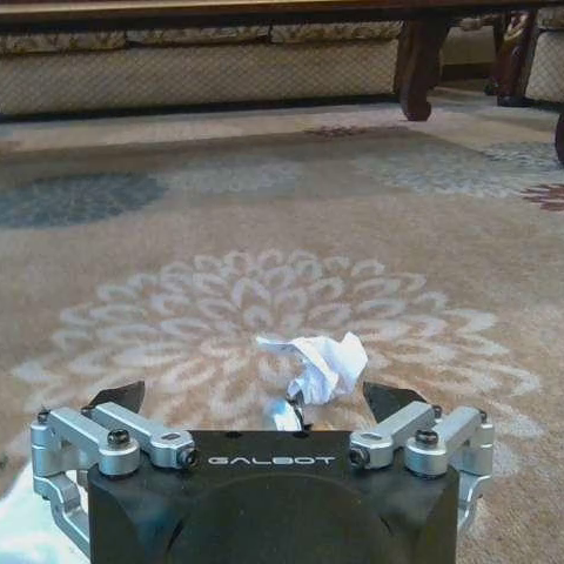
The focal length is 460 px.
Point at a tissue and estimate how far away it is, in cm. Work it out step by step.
Location: (319, 364)
Opposite edges: (311, 337), (314, 404)
Size in the image = sqrt((314 - 311)**2 + (404 - 337)**2) = 67 px
Real size ~ 5.1 cm
Depth = focal length * real size / size in the image = 460 * 5.1 / 67 = 35.0 cm
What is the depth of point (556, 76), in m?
1.565
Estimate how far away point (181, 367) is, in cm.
41.0
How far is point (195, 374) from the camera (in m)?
0.401
